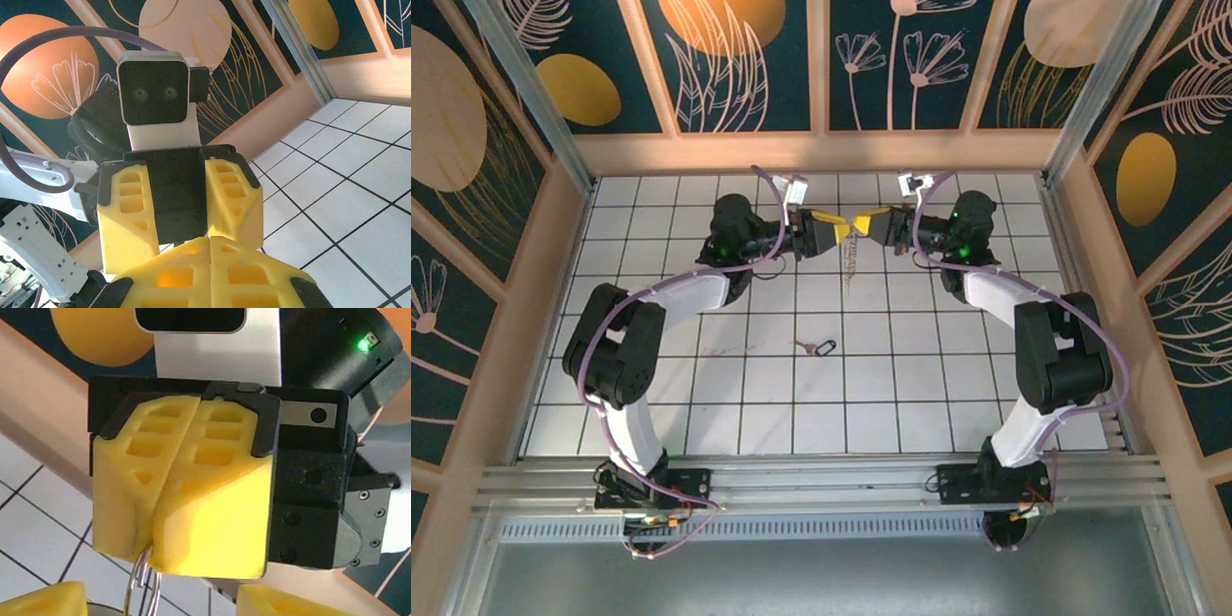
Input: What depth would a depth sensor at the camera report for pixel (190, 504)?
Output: Approximately 10.3 centimeters.
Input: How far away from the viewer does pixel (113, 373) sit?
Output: It's 65.4 centimeters away.
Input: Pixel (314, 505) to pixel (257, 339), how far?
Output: About 6.8 centimeters.
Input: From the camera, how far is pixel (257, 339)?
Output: Maybe 17.4 centimeters.
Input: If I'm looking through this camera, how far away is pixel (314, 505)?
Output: Estimated at 17.7 centimeters.
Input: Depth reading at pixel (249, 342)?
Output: 17.5 centimeters, roughly.
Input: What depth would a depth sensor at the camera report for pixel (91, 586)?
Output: Roughly 49.5 centimeters.
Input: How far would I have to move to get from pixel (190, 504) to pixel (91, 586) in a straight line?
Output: Around 43.2 centimeters, point to point.
